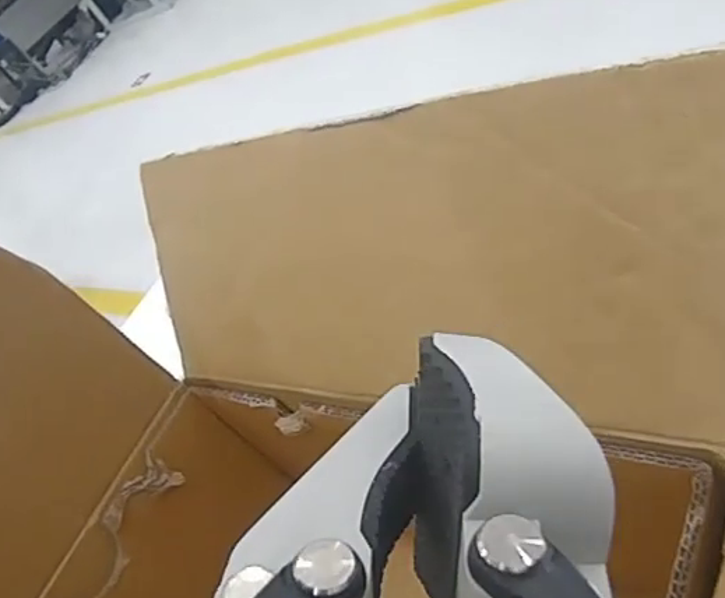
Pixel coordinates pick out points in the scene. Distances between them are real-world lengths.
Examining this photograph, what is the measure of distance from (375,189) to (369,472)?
0.183 metres

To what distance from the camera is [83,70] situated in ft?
15.931

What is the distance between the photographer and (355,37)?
9.037 feet

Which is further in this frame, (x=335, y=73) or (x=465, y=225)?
(x=335, y=73)

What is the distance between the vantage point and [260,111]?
2.790 m

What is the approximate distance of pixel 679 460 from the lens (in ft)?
0.671

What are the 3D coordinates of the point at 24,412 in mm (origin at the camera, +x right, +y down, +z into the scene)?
(-166, 56, 335)

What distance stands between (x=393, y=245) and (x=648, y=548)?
0.542ft

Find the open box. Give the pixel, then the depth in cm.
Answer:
[453,236], 25.1 cm

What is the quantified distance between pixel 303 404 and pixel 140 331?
1.766ft

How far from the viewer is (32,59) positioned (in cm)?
512.9

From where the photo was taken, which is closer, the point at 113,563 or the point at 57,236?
the point at 113,563

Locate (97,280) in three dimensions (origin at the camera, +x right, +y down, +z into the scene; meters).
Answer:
(-0.970, -0.057, 2.549)

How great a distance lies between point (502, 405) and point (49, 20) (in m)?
5.929

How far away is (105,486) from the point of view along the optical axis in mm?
362

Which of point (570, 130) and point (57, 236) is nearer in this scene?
point (570, 130)

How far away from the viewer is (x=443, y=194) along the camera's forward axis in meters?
0.251

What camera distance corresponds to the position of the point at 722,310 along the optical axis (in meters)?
0.188
